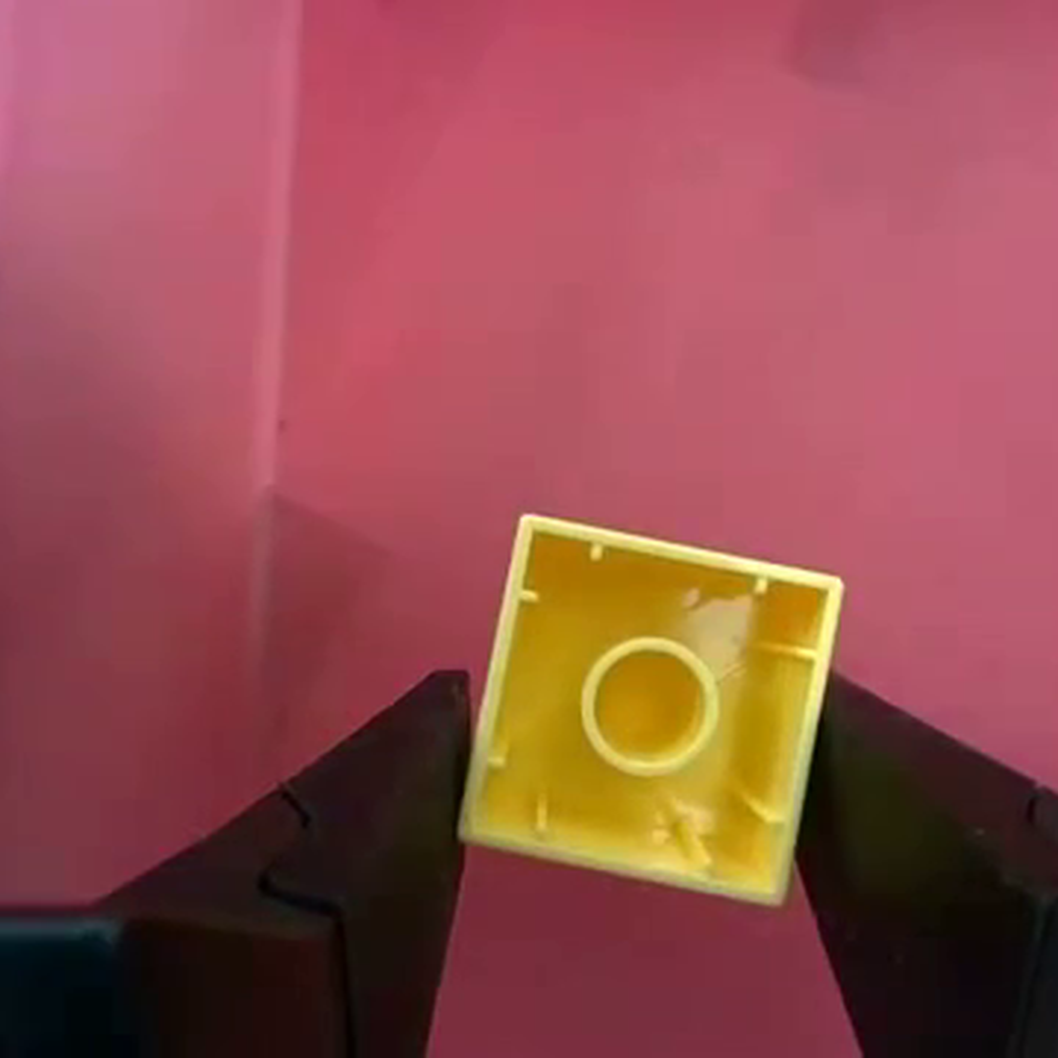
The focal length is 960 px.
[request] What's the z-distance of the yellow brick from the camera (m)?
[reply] 0.095
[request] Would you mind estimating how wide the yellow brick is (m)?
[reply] 0.031
